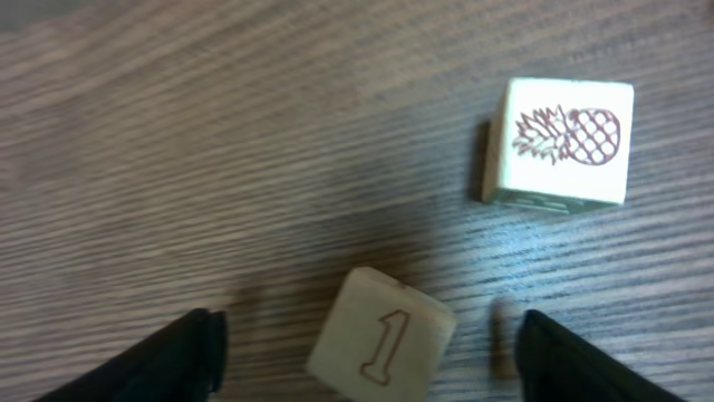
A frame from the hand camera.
Input: What's the z-distance of the numbered cube at (387,329) from the camera? A rough figure will do.
Output: I'd estimate 9 centimeters.
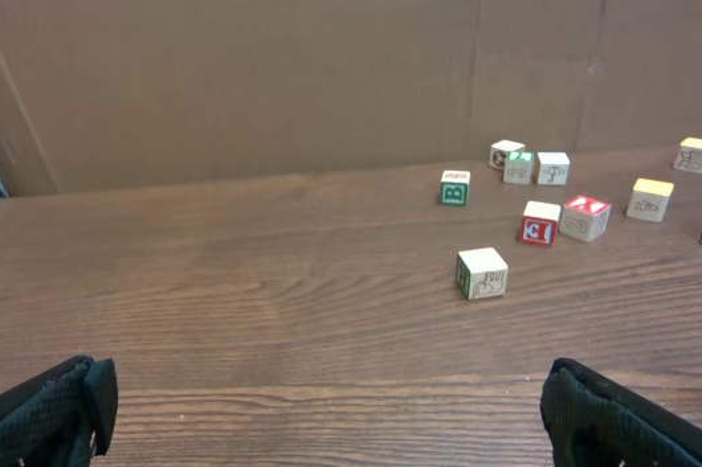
Input: What's the z-distance of the numbered cube at (586,211) from the camera? A rough figure will do.
Output: I'd estimate 39 centimeters.
